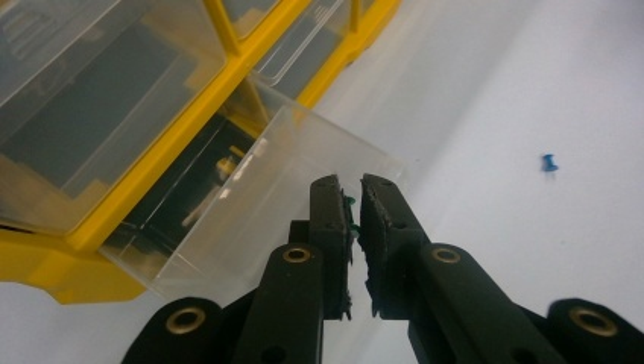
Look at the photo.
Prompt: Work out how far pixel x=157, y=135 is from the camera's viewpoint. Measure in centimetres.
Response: around 15.9 centimetres

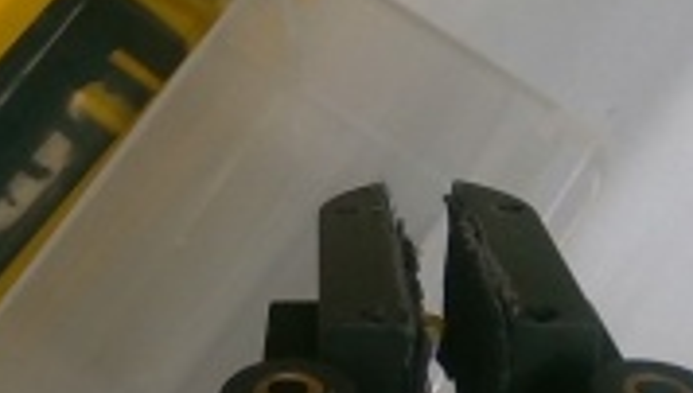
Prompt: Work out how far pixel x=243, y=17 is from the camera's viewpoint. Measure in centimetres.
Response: around 17.0 centimetres

